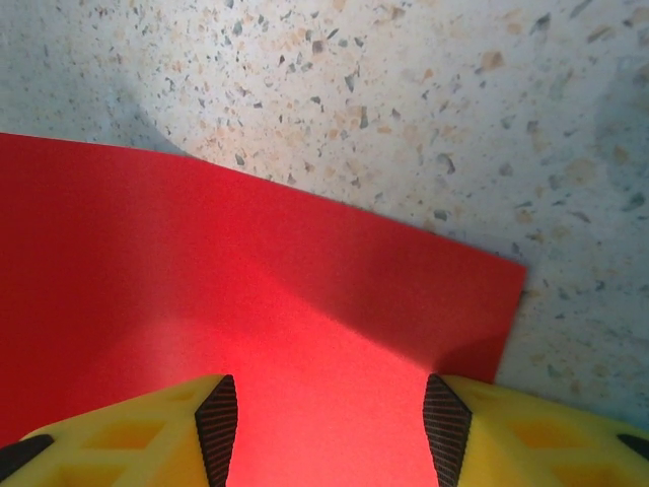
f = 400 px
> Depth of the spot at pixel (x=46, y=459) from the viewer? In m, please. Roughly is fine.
Approximately 0.06 m
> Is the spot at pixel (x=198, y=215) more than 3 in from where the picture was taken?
Yep
